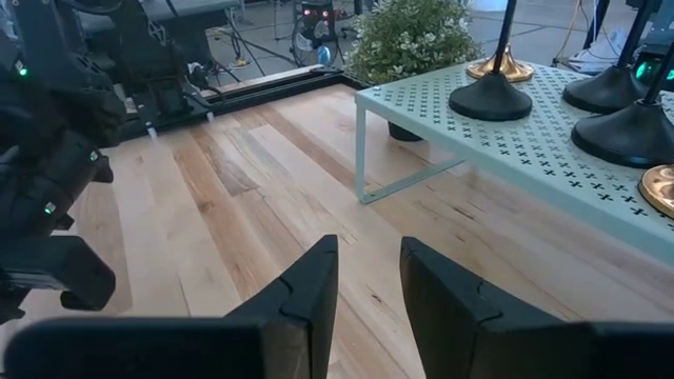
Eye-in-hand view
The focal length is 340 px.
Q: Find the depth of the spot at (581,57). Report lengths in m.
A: About 3.05m.
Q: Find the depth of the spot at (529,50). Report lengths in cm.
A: That's 338cm.
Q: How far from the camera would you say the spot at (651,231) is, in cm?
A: It's about 16cm away.
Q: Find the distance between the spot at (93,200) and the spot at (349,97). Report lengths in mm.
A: Looks like 478mm.
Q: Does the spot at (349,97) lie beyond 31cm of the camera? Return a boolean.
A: true
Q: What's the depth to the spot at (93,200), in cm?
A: It's roughly 46cm from the lens.
